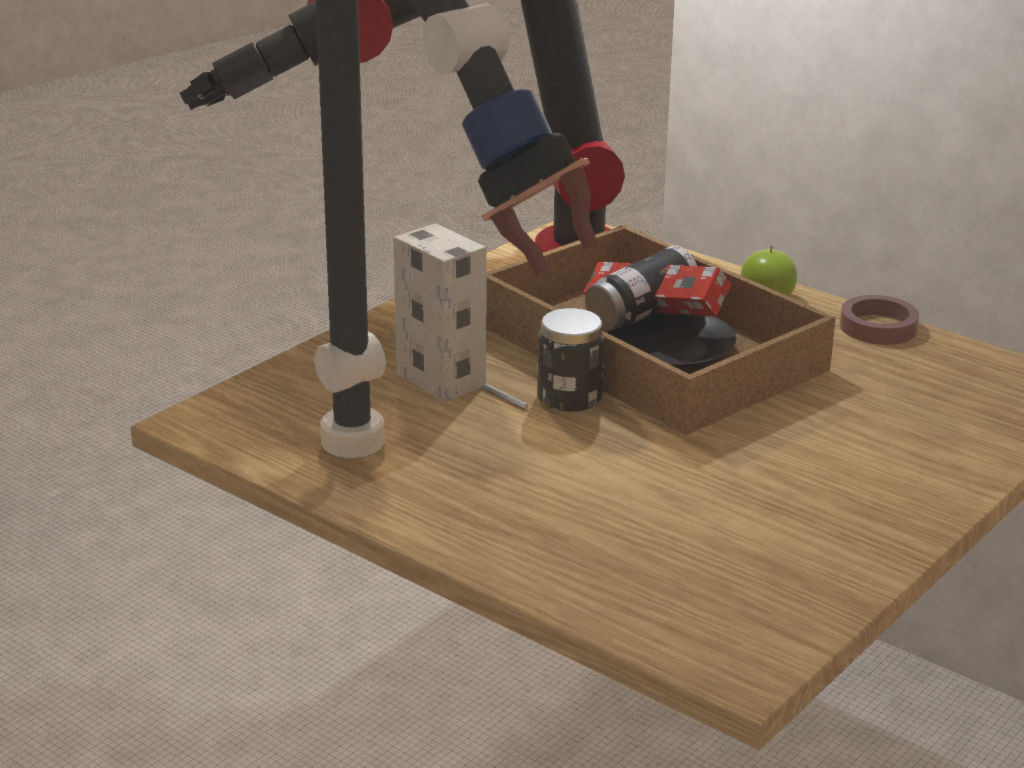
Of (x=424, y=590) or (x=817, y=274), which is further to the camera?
(x=424, y=590)

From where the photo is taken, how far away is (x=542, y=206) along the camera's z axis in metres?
4.639

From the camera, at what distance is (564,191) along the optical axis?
2422mm

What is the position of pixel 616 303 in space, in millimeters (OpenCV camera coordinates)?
(132, -102, 2240)

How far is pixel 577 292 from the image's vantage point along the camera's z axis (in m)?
2.434

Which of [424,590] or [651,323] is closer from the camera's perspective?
[651,323]

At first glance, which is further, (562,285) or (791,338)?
(562,285)

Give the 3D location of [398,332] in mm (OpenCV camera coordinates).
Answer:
(-140, -64, 2189)

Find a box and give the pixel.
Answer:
[440,311]

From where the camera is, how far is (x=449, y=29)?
63.91 inches

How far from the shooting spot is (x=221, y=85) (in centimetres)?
226.8

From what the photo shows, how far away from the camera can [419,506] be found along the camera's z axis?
1.949 meters

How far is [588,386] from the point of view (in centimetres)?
212.5

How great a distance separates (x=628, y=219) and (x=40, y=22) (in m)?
2.046

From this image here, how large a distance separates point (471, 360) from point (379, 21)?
456 millimetres

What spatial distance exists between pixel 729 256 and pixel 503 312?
69.6 cm

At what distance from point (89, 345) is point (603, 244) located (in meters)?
1.817

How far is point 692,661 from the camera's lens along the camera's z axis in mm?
1706
